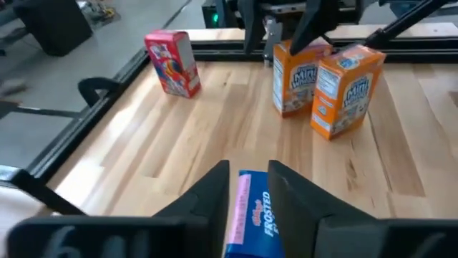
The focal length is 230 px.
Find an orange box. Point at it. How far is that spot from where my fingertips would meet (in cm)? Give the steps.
Where the fingertips would meet: at (252, 171), depth ≈ 11.0 cm
Orange box: at (351, 68), depth ≈ 27.8 cm
Ahead = object depth − fingertip depth = 27.8 − 11.0 = 16.8 cm
Right of the fingertips ≈ 13.5 cm
Down from the fingertips ≈ -9.4 cm
Total distance = √(ahead² + right² + down²) = √(16.8² + 13.5² + (-9.4)²) = 23.5 cm
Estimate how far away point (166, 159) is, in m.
0.38
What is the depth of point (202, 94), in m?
0.49
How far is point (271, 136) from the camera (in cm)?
38.2
